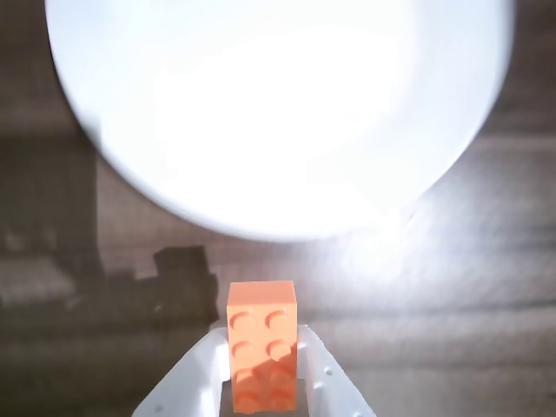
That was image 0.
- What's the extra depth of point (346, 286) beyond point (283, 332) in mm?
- about 51 mm
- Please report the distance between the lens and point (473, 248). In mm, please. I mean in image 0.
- about 138 mm
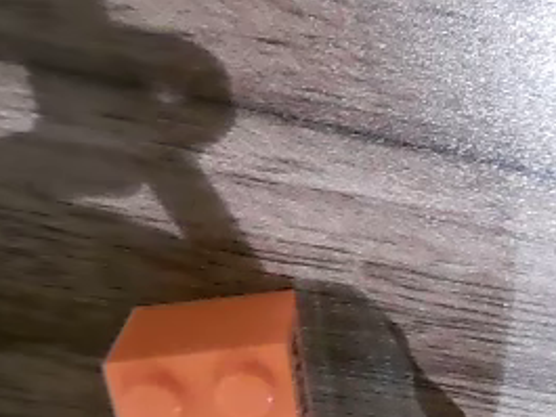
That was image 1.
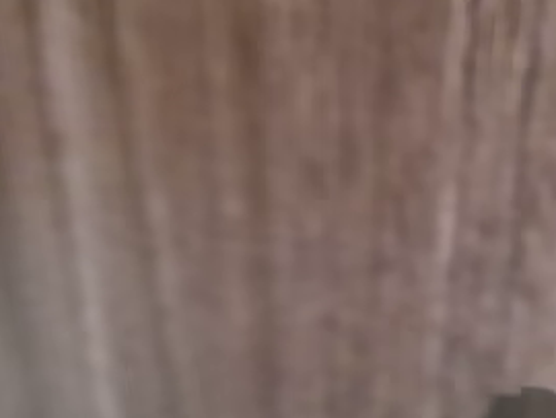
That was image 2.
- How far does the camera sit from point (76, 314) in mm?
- about 212 mm
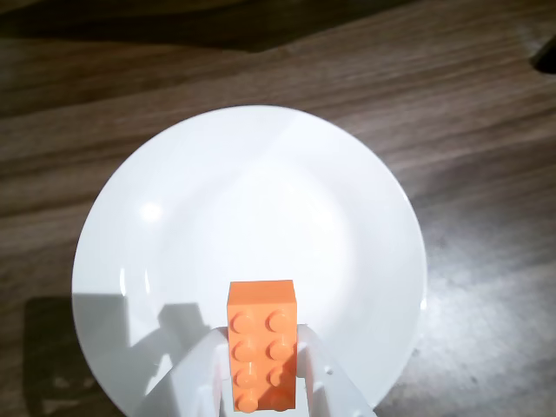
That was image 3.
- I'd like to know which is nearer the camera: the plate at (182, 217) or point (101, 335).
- point (101, 335)
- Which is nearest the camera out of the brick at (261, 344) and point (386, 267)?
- the brick at (261, 344)
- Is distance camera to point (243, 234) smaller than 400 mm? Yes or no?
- yes
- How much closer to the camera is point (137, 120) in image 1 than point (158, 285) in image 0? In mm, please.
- 58 mm
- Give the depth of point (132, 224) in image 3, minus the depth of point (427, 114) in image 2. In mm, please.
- 36 mm
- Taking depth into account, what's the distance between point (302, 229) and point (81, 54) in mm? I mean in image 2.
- about 69 mm
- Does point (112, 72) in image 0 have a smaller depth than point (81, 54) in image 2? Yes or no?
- yes
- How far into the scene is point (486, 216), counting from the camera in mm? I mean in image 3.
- about 164 mm
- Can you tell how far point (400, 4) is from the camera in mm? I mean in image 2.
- about 115 mm
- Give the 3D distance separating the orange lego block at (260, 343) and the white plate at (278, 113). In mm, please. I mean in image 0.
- about 94 mm
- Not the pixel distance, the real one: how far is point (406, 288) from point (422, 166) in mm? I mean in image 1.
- about 13 mm
